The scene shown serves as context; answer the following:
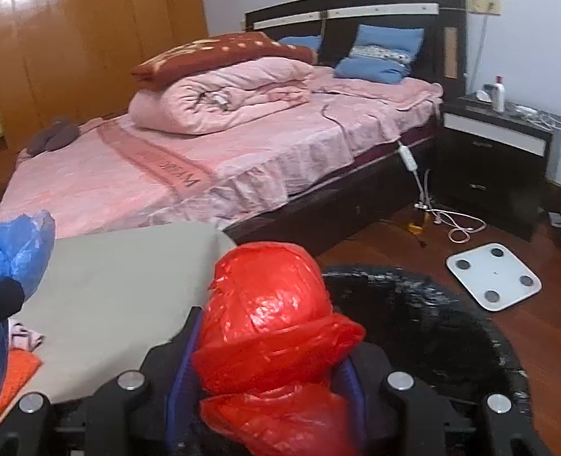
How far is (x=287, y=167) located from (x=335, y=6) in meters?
1.43

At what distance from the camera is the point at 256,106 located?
1.28 metres

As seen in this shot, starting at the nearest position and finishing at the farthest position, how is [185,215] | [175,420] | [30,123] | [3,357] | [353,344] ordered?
[175,420] → [353,344] → [3,357] → [185,215] → [30,123]

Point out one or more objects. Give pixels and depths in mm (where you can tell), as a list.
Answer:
- glossy wardrobe doors [52,36]: 2256 mm
- black bin [475,348]: 276 mm
- red bag [275,342]: 89 mm
- orange scrap [4,393]

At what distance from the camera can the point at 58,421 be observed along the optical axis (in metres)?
0.06

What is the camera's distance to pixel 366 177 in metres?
1.25

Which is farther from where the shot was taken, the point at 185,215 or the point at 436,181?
the point at 436,181

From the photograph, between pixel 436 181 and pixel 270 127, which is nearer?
pixel 270 127

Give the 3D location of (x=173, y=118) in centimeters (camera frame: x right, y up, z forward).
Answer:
(-37.4, 38.8, 112.3)

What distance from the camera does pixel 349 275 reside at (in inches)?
14.30

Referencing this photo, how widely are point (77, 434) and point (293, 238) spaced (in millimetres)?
1087

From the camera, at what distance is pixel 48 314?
39.0 centimetres

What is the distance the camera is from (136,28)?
2727mm

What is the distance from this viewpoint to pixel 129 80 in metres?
2.91

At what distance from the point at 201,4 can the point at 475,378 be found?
3.84m

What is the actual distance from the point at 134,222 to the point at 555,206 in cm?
173.3

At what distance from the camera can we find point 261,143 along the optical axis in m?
1.06

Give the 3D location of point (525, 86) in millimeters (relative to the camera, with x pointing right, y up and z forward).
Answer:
(1120, 642, 1162)
